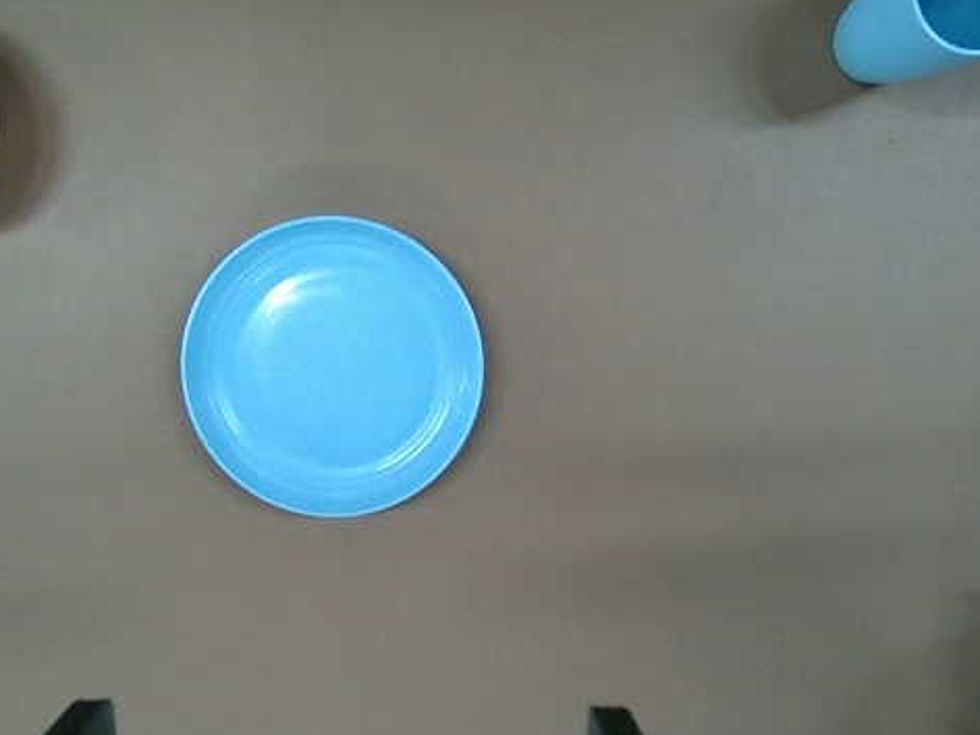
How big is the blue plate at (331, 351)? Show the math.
Physical size: about 20.2 cm
Opposite edges: (181, 366), (482, 366)
Apparent size = 482 - 181 = 301 px
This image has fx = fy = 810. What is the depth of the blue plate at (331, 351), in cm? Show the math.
Depth = focal length * physical size / apparent size = 810 * 20.2 / 301 = 54.4 cm
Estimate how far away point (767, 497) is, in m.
0.567
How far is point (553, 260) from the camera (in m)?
0.542
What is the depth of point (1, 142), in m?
0.530
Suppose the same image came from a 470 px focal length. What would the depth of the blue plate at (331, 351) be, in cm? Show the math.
Depth = focal length * physical size / apparent size = 470 * 20.2 / 301 = 31.5 cm
